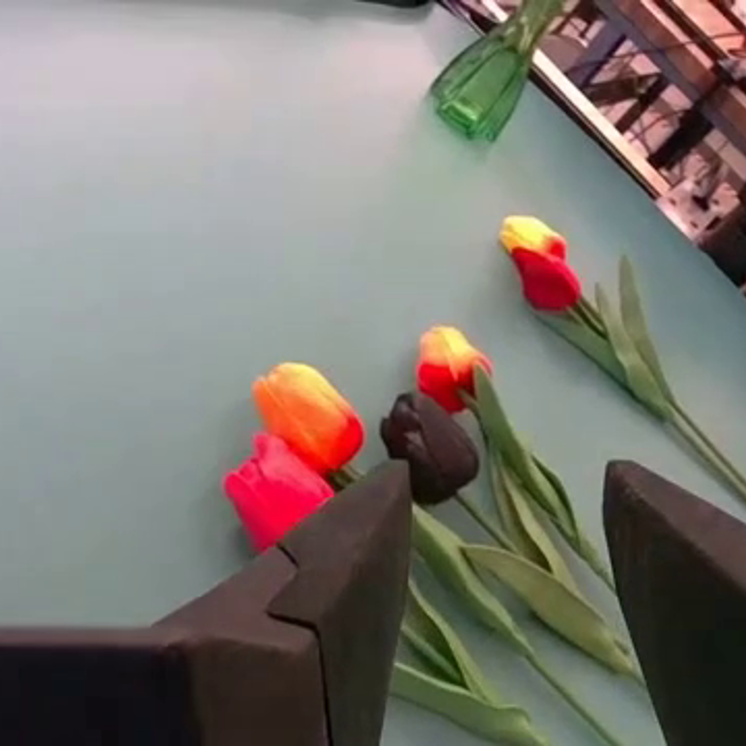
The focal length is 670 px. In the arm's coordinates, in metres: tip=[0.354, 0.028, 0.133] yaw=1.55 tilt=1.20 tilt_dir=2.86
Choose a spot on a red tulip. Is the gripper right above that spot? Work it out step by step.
Red tulip: at (276, 490)
Where the gripper would land: (218, 726)
Offset right in the image ≈ -0.006 m, after correcting for the viewing angle (in raw pixels, the point is right of the landing spot)
Offset up in the image ≈ 0.065 m
Image right, in the arm's axes = (cos(yaw), sin(yaw)) = (cos(1.55), sin(1.55)) = (0.021, 1.000)
Image up, in the arm's axes = (-sin(yaw), cos(yaw)) = (-1.000, 0.021)
Move = offset right * image right + offset up * image up = -0.006 * (0.021, 1.000) + 0.065 * (-1.000, 0.021) = (-0.065, -0.005) m
Goal = tip + move = (0.354, 0.028) + (-0.065, -0.005) = (0.289, 0.023) m
Distance to move = sqrt((-0.065)^2 + (-0.005)^2) = 0.065 m
Lined up (within 0.02 m)? 0.065 >= 0.02, so no
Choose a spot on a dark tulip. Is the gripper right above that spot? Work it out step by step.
Dark tulip: at (423, 438)
Where the gripper would land: (218, 726)
Offset right in the image ≈ 0.046 m
Offset up in the image ≈ 0.108 m
Image right, in the arm's axes = (cos(yaw), sin(yaw)) = (cos(1.55), sin(1.55)) = (0.021, 1.000)
Image up, in the arm's axes = (-sin(yaw), cos(yaw)) = (-1.000, 0.021)
Move = offset right * image right + offset up * image up = 0.046 * (0.021, 1.000) + 0.108 * (-1.000, 0.021) = (-0.107, 0.048) m
Goal = tip + move = (0.354, 0.028) + (-0.107, 0.048) = (0.247, 0.076) m
Distance to move = sqrt((-0.107)^2 + 0.048^2) = 0.117 m
Lined up (within 0.02 m)? 0.117 >= 0.02, so no
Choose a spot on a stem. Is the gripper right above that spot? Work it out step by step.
Stem: at (539, 666)
Where the gripper would land: (218, 726)
Offset right in the image ≈ 0.120 m
Offset up in the image ≈ 0.042 m
Image right, in the arm's axes = (cos(yaw), sin(yaw)) = (cos(1.55), sin(1.55)) = (0.021, 1.000)
Image up, in the arm's axes = (-sin(yaw), cos(yaw)) = (-1.000, 0.021)
Move = offset right * image right + offset up * image up = 0.120 * (0.021, 1.000) + 0.042 * (-1.000, 0.021) = (-0.039, 0.121) m
Goal = tip + move = (0.354, 0.028) + (-0.039, 0.121) = (0.315, 0.149) m
Distance to move = sqrt((-0.039)^2 + 0.121^2) = 0.127 m
Lined up (within 0.02 m)? 0.127 >= 0.02, so no
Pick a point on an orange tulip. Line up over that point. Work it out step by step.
Orange tulip: at (309, 415)
Where the gripper would land: (218, 726)
Offset right in the image ≈ -0.002 m
Offset up in the image ≈ 0.096 m
Image right, in the arm's axes = (cos(yaw), sin(yaw)) = (cos(1.55), sin(1.55)) = (0.021, 1.000)
Image up, in the arm's axes = (-sin(yaw), cos(yaw)) = (-1.000, 0.021)
Move = offset right * image right + offset up * image up = -0.002 * (0.021, 1.000) + 0.096 * (-1.000, 0.021) = (-0.096, 0.000) m
Goal = tip + move = (0.354, 0.028) + (-0.096, 0.000) = (0.258, 0.028) m
Distance to move = sqrt((-0.096)^2 + 0.000^2) = 0.096 m
Already lined up (within 0.02 m)? 0.096 >= 0.02, so no
